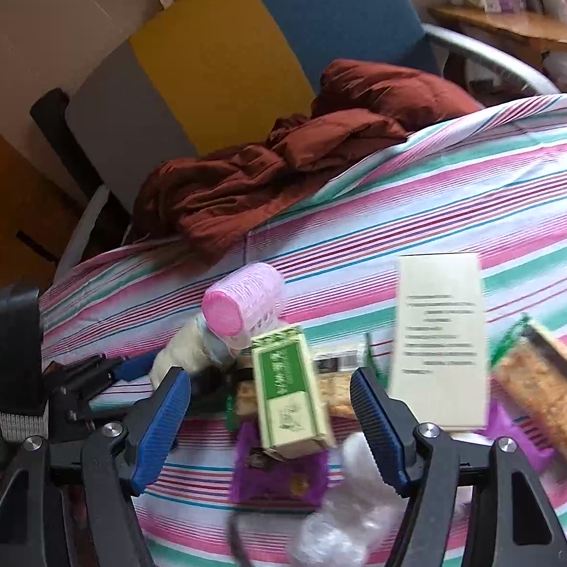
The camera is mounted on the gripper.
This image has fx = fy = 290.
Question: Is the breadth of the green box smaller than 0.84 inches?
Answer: no

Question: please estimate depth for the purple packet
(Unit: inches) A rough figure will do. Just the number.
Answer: 6

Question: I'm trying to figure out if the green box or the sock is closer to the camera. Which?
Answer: green box

